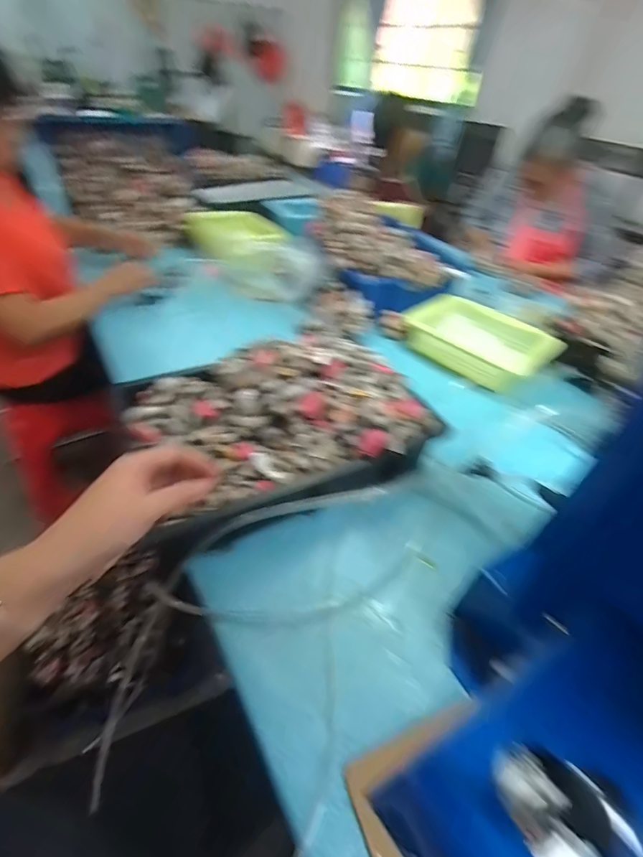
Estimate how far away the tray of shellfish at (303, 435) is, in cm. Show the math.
Edge pixels: (162, 525), (439, 435)
Real size ≈ 43.9 cm
Size in pixels = √((439 - 162)² + (525 - 435)²) = 291 px
Focal length ≈ 400 px
Distance from the camera = focal length · real size / size in pixels = 400 · 43.9 / 291 = 60.3 cm
